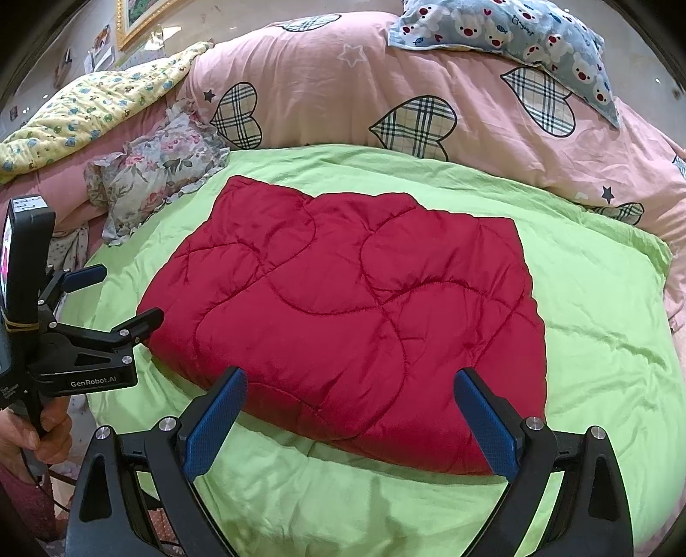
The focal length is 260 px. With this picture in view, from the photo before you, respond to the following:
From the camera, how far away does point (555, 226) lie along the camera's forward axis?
0.42 meters

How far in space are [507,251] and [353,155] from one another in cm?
42.3

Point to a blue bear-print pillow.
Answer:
[514, 34]

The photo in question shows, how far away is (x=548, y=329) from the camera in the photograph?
0.29 m

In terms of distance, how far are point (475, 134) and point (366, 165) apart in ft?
0.85

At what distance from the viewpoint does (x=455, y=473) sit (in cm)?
17.4

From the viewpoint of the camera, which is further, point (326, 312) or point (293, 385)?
point (326, 312)

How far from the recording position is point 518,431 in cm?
6.4

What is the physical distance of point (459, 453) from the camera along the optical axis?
16.5 cm

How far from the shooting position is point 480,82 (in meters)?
0.38

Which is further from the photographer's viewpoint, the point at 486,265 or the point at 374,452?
the point at 486,265

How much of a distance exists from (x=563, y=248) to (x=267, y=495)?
616mm

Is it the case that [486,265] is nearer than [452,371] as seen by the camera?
No

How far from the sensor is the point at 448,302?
241mm

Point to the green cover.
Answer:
[601, 299]

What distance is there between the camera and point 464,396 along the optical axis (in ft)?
0.34

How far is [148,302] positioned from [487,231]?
45.4 cm

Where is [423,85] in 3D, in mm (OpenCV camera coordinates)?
(158, -430, 409)

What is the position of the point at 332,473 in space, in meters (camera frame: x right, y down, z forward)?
(-0.015, 0.188, 0.225)
